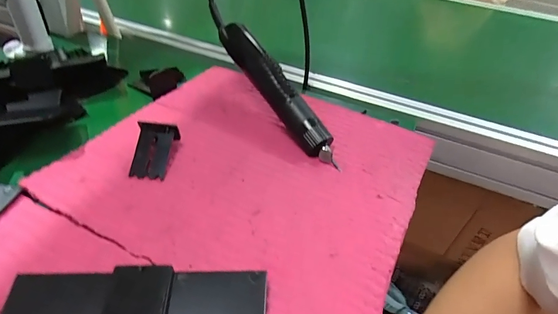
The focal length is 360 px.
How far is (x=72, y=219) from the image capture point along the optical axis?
11.88 inches

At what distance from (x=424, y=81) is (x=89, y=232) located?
115.7 centimetres

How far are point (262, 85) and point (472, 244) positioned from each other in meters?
0.73

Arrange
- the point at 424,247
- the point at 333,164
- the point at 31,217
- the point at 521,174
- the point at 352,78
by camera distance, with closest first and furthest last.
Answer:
the point at 31,217 → the point at 333,164 → the point at 521,174 → the point at 424,247 → the point at 352,78

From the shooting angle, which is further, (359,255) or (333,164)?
(333,164)

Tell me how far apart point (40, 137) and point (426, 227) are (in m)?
0.83

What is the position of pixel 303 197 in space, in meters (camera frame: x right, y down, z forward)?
(0.024, 0.039, 0.344)

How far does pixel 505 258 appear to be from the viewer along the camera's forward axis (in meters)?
0.35

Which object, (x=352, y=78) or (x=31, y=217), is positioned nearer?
(x=31, y=217)

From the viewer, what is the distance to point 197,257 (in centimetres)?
28.5

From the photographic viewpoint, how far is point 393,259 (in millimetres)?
298

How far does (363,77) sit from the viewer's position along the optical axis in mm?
1272

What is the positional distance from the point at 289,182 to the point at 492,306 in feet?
0.74

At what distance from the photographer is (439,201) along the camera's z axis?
2.790ft

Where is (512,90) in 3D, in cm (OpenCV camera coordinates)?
(77.7, -22.1, 120.7)

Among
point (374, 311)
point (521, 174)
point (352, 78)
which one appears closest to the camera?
point (374, 311)

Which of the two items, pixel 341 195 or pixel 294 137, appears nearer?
pixel 341 195

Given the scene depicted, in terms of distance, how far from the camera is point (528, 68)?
113.0cm

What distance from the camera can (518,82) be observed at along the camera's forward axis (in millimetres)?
1188

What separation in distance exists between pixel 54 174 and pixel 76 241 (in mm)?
86

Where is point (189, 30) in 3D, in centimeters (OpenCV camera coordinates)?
(-33.9, -48.1, 137.5)

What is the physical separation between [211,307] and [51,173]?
0.21m

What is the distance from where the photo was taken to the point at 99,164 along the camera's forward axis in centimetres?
35.5
